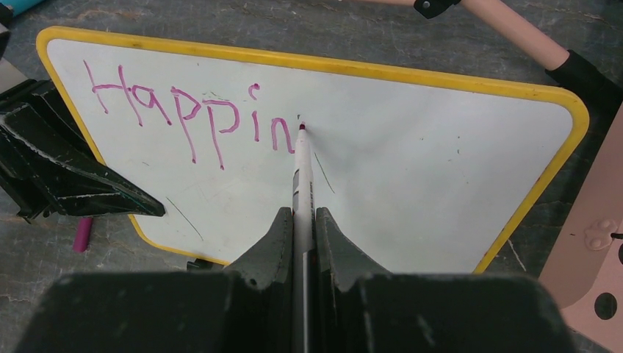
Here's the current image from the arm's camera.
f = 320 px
* **sensor-to-board at 411,169 distance:** 0.183 m
* **Euclidean distance the marker at 302,184 to pixel 141,90:** 0.123 m
* **depth of pixel 181,115:** 0.196 m
* **shallower of the marker at 302,184 and pixel 387,212:** the marker at 302,184
* **distance from pixel 387,212 to the board at 411,169:** 0.040 m
* **depth at pixel 591,33:** 0.325 m
* **pixel 366,69 distance from viewpoint:** 0.150 m
* **pixel 591,33 ↔ pixel 195,97 distance:** 0.398 m
